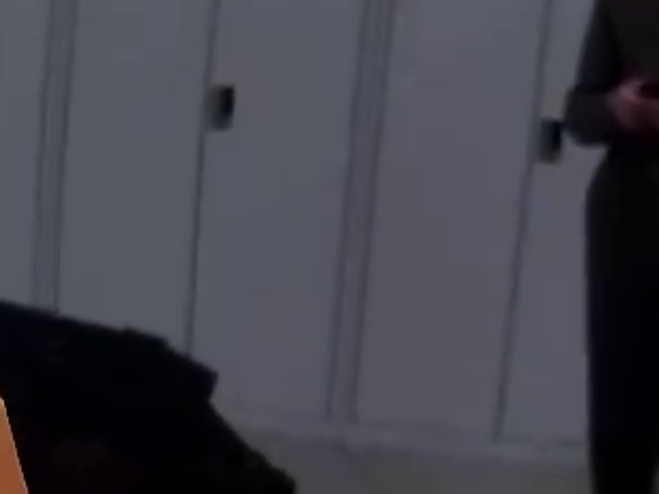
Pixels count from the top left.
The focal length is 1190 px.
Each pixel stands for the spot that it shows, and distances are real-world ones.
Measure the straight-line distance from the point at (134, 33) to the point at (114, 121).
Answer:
0.3 metres
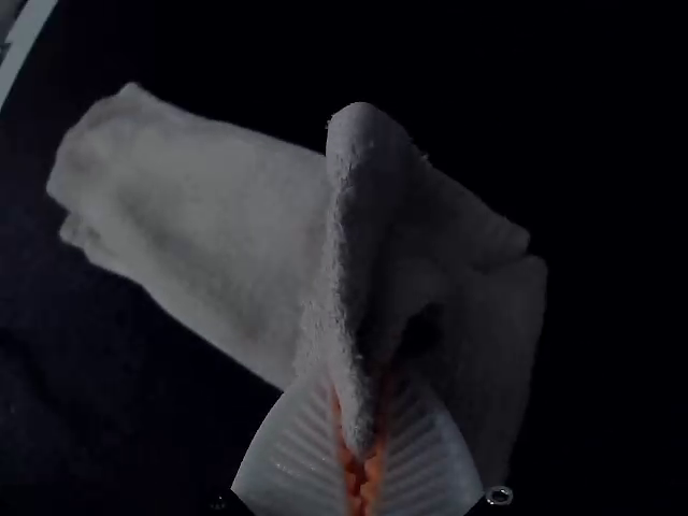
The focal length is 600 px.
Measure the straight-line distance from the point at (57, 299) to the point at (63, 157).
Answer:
0.1 metres
